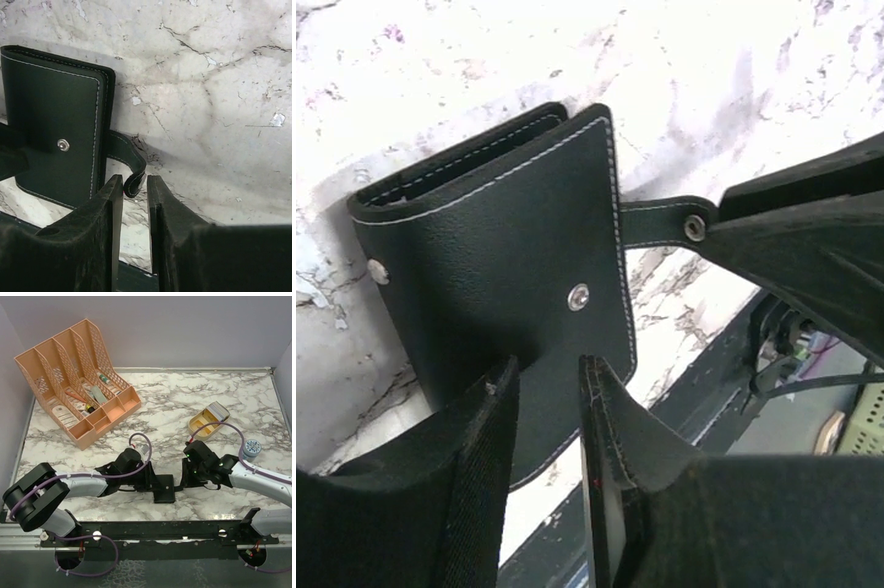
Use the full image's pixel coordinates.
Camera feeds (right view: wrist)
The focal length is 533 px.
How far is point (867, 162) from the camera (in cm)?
15.7
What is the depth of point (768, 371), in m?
0.379
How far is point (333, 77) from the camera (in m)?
0.108
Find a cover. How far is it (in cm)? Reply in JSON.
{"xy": [504, 245], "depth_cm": 13.3}
